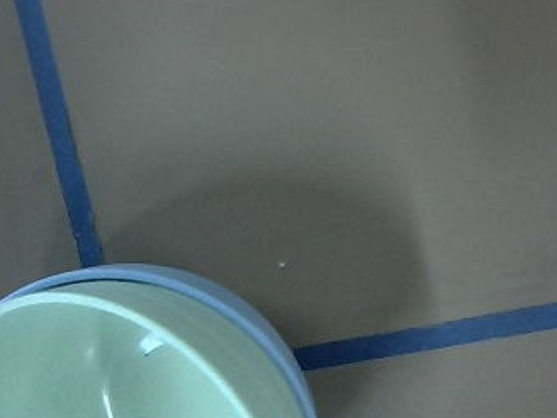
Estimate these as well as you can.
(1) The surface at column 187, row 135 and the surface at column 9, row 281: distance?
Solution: Roughly 9.6 cm
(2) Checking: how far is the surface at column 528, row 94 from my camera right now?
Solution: Roughly 27.4 cm
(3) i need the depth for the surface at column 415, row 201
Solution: Roughly 29.0 cm
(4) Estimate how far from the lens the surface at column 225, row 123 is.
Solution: Roughly 29.6 cm
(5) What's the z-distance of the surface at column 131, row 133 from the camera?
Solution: Roughly 30.3 cm
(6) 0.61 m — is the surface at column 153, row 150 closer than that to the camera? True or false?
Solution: True
